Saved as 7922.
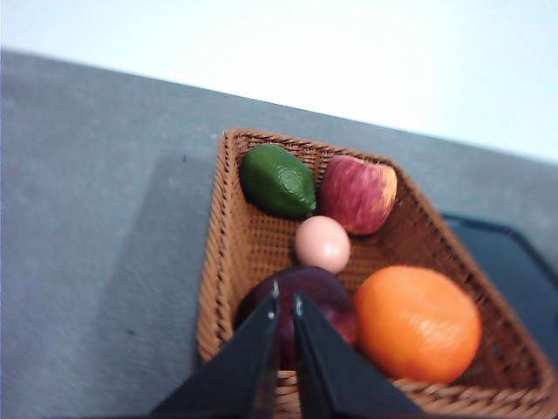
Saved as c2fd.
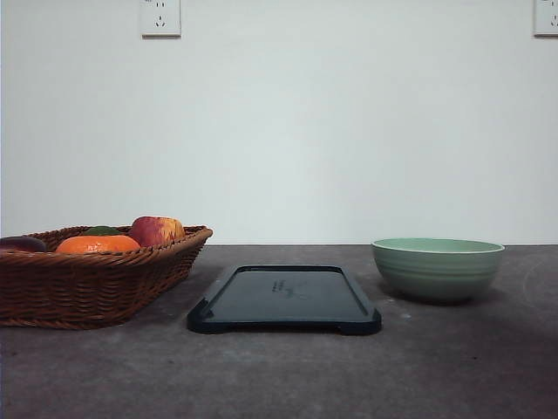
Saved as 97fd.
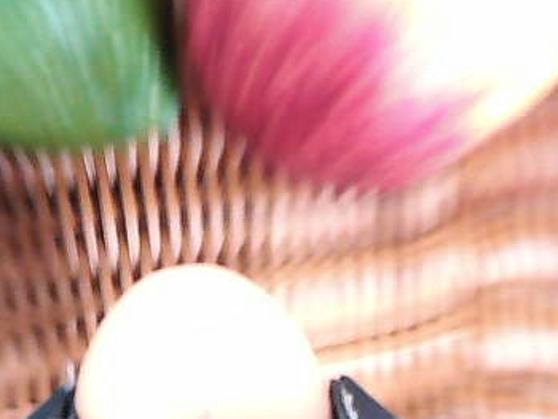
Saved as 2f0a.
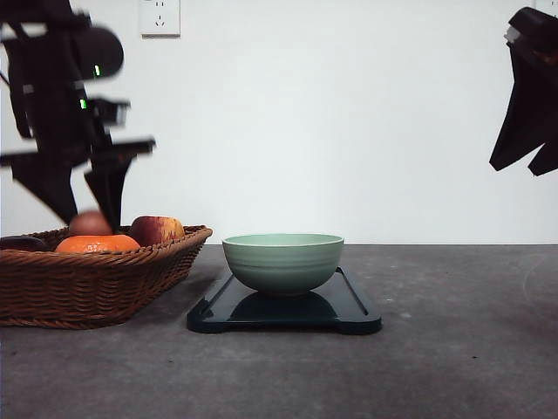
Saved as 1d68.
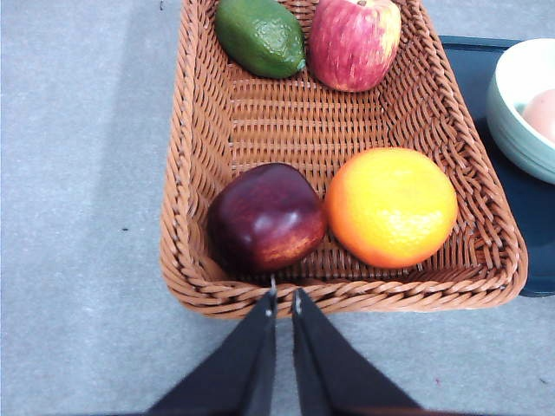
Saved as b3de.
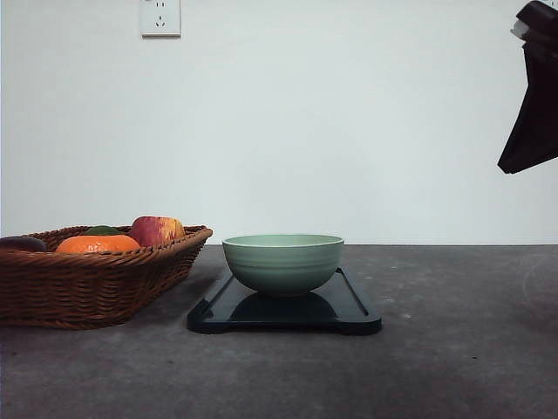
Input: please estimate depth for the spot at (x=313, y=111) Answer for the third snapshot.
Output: 4.8 inches
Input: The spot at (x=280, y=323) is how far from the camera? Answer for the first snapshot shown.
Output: 7.6 inches
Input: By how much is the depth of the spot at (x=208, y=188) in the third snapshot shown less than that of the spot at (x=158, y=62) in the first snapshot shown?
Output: 18.8 inches
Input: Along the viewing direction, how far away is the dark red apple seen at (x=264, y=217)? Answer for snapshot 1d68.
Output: 8.1 inches
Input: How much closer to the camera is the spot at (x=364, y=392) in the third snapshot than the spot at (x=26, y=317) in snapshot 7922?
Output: 4.5 inches
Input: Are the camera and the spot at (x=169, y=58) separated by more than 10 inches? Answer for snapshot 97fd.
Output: nope
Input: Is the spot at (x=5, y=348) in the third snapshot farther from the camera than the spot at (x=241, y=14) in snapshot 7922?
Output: nope
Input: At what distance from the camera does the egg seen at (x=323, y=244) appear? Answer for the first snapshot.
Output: 11.7 inches
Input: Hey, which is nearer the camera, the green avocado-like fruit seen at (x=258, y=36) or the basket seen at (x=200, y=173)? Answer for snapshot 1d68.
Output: the basket
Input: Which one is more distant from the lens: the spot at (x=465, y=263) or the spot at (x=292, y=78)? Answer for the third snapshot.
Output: the spot at (x=465, y=263)
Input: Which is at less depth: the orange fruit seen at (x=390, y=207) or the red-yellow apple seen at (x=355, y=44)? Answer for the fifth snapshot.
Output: the orange fruit
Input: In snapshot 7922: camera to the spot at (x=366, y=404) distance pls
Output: 2.8 inches
